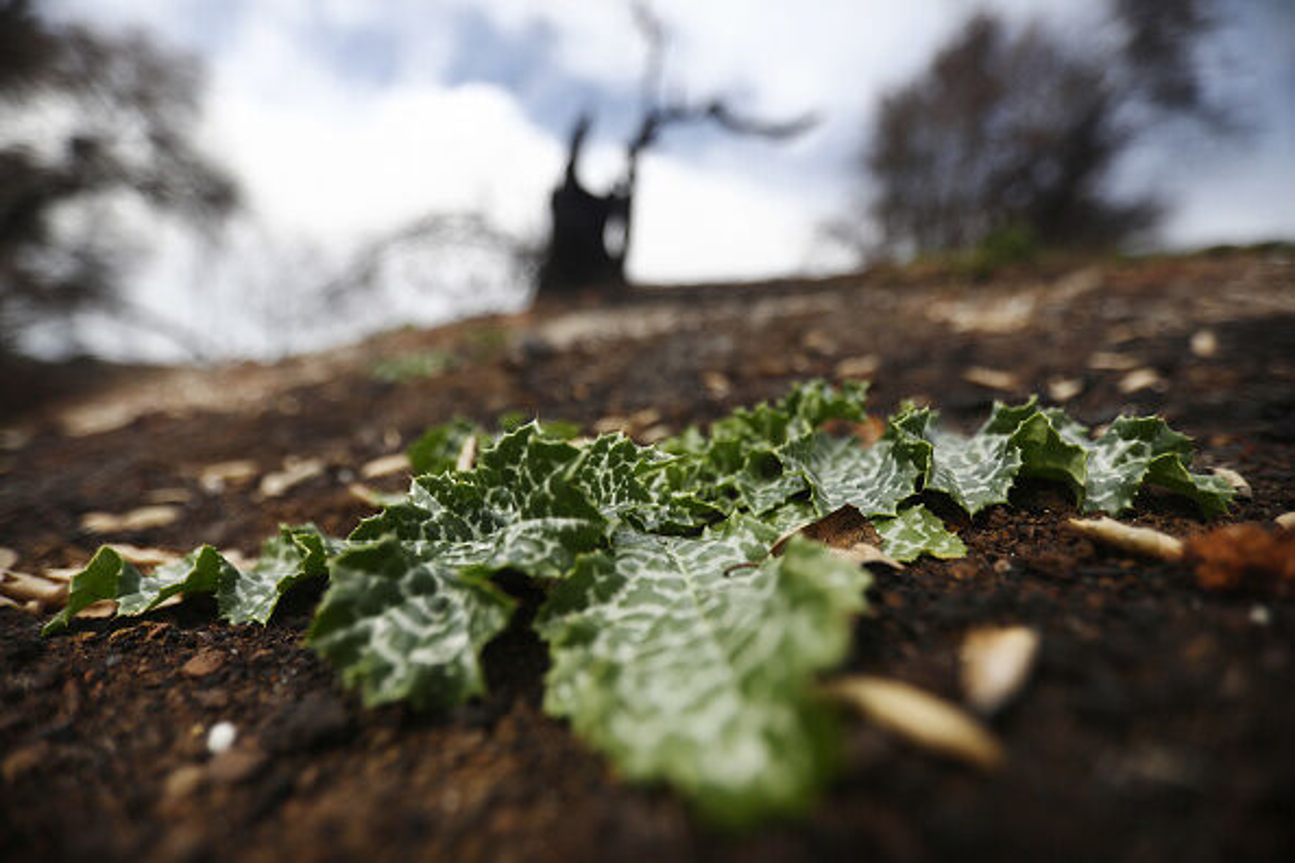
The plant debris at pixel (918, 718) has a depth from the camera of 110 mm.
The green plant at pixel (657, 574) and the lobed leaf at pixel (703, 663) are 38 mm apart.
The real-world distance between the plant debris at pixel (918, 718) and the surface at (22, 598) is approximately 261 mm.
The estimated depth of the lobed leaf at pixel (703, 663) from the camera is 127 mm.
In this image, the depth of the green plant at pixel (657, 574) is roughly 163 mm.
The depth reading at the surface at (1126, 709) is 112 mm.
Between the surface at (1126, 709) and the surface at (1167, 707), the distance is 6 mm.
